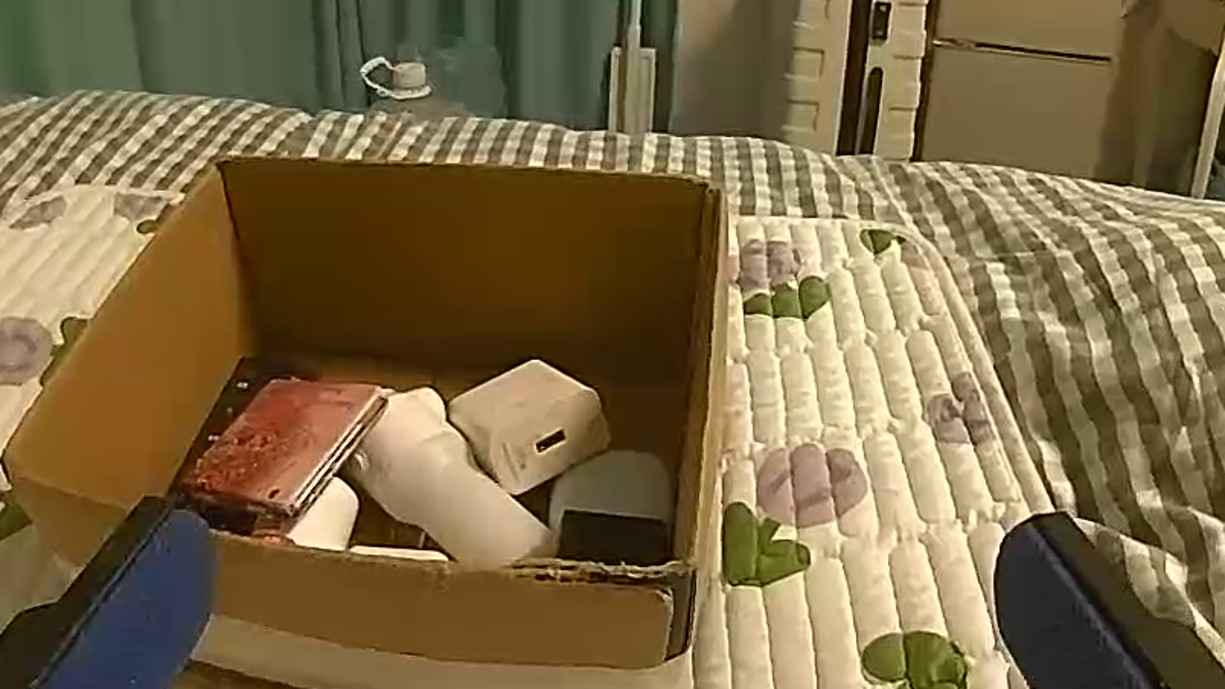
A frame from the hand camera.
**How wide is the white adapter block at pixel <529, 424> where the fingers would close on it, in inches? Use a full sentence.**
For the white adapter block at pixel <529, 424>, the width is 2.2 inches.

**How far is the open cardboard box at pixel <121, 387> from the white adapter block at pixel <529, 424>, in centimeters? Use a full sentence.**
The estimated distance from the white adapter block at pixel <529, 424> to the open cardboard box at pixel <121, 387> is 15.9 centimeters.

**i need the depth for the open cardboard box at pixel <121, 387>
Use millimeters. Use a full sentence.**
The range from the camera to the open cardboard box at pixel <121, 387> is 319 millimeters.

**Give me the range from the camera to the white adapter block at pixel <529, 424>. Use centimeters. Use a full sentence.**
The distance between the lens and the white adapter block at pixel <529, 424> is 35.5 centimeters.

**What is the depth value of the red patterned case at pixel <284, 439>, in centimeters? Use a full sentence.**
The camera is separated from the red patterned case at pixel <284, 439> by 34.1 centimeters.

